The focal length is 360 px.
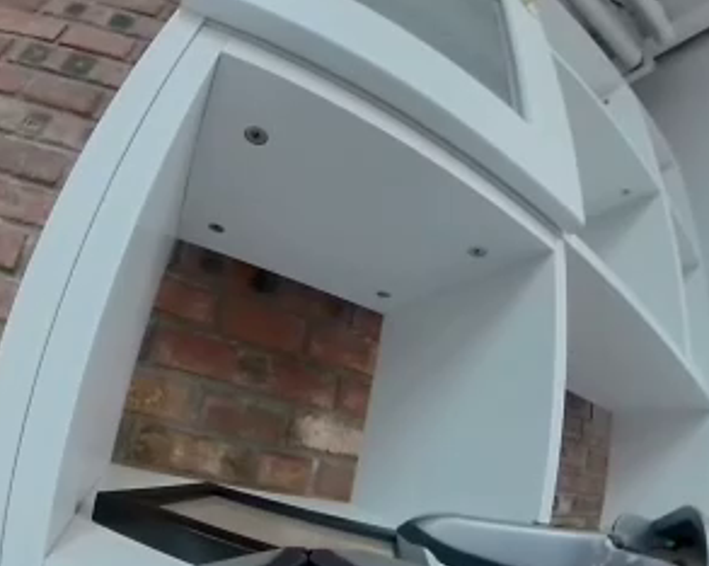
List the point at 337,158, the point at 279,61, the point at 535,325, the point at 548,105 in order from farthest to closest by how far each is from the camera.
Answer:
the point at 548,105, the point at 535,325, the point at 337,158, the point at 279,61

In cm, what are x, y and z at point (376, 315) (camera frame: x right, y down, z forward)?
(3.3, 4.7, 54.4)

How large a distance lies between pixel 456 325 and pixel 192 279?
0.999ft

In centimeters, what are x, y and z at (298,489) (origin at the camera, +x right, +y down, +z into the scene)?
(-6.7, 25.8, 40.4)

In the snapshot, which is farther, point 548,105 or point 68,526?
point 548,105

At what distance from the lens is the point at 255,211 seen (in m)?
0.295

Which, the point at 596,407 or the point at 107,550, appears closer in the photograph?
the point at 107,550

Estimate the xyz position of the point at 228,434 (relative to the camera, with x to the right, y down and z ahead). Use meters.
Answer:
(-0.147, 0.174, 0.383)

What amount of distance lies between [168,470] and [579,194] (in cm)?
47.8

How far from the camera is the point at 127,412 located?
1.092 feet

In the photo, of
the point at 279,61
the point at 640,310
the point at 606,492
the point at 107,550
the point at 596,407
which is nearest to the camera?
the point at 107,550

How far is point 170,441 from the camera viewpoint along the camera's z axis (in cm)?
34.6

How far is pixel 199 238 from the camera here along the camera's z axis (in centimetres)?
34.2

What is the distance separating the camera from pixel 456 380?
0.303 meters

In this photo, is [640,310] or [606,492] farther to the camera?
[606,492]

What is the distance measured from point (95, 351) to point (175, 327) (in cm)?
30.4

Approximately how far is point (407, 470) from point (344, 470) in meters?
0.172

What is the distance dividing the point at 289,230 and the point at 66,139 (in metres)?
0.355

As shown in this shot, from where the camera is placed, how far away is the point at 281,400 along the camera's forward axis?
43.0 cm

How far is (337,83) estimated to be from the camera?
201 mm

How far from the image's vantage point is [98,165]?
0.398 feet

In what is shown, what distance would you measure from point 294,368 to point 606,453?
90.8 cm

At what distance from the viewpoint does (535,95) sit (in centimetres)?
30.1
